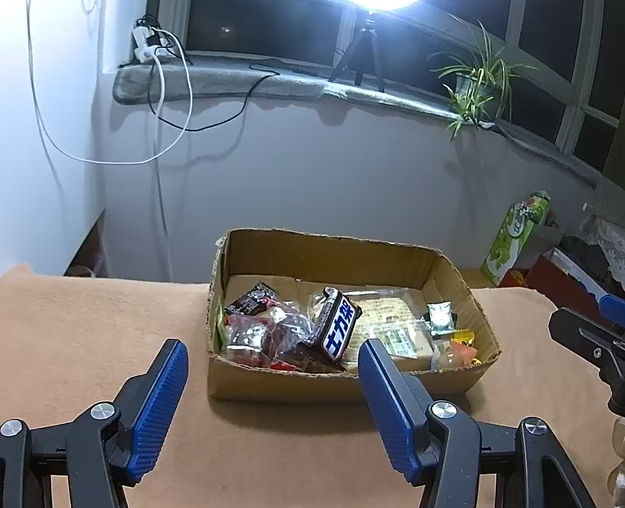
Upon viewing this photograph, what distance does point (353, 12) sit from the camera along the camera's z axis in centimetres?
113.4

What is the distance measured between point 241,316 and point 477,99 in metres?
0.676

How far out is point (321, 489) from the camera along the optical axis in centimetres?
19.8

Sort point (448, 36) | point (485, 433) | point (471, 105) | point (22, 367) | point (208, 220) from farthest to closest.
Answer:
point (448, 36), point (208, 220), point (471, 105), point (22, 367), point (485, 433)

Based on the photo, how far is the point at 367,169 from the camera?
74.2 centimetres

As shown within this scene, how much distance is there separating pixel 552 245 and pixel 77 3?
1.320 m

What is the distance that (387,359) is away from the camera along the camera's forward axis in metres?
0.102

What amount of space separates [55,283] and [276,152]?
51.0 centimetres

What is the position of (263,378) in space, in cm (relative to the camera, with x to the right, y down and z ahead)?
(-3.2, 8.4, 21.2)

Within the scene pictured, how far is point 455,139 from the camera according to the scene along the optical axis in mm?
735

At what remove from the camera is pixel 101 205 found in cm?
64.5

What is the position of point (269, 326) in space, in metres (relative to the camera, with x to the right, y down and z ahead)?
(-0.035, 0.060, 0.268)

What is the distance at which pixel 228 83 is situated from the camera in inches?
22.72

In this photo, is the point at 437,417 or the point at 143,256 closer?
the point at 437,417

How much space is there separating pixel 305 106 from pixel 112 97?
402 mm

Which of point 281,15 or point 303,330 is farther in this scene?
point 281,15

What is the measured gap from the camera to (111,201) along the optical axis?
661 mm

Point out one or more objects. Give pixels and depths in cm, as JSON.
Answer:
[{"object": "shallow cardboard box", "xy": [334, 389], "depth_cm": 23.1}]
